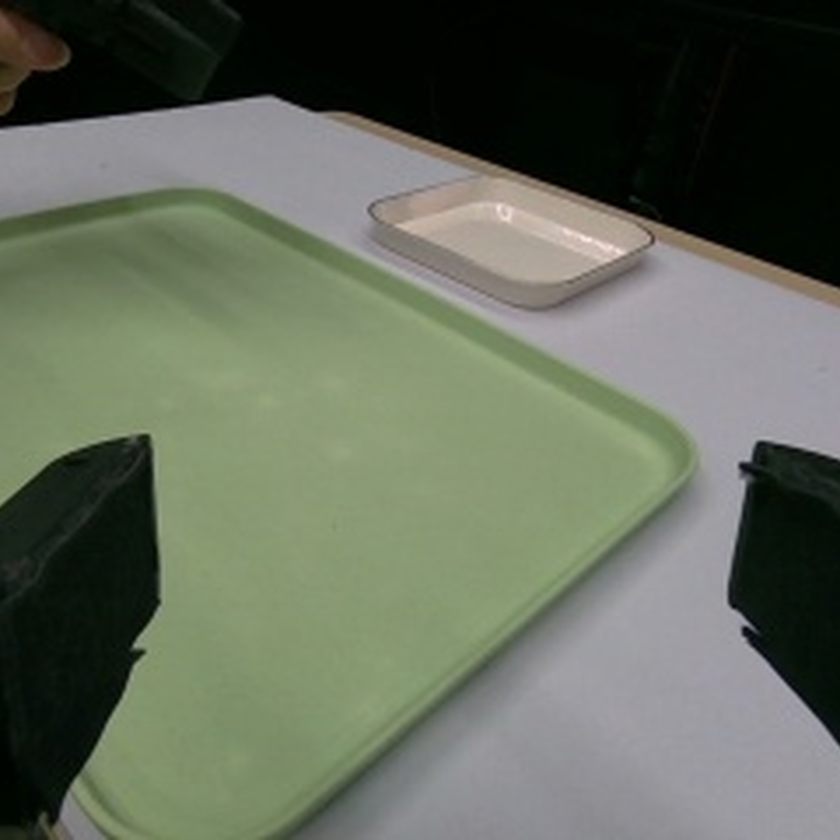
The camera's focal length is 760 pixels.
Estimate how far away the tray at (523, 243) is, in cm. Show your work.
Real size ≈ 16.2 cm
Edges: (379, 199), (615, 275)
Size in the image = √((615 - 379)² + (275 - 199)²) = 248 px
Distance = focal length · real size / size in the image = 760 · 16.2 / 248 = 49.6 cm
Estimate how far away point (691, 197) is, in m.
1.773
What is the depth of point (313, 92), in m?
1.529
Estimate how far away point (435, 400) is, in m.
0.341
